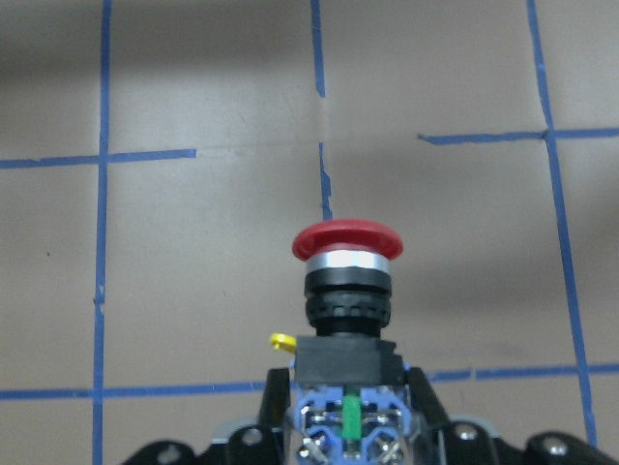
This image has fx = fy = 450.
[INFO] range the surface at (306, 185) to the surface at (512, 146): 22.1 centimeters
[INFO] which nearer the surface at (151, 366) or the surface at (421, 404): the surface at (421, 404)
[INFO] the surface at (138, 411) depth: 44.6 centimeters
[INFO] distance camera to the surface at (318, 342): 14.4 centimeters
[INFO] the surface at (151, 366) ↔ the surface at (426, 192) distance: 33.2 centimeters
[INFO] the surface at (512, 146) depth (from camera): 47.5 centimeters
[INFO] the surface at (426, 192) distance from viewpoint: 47.1 centimeters
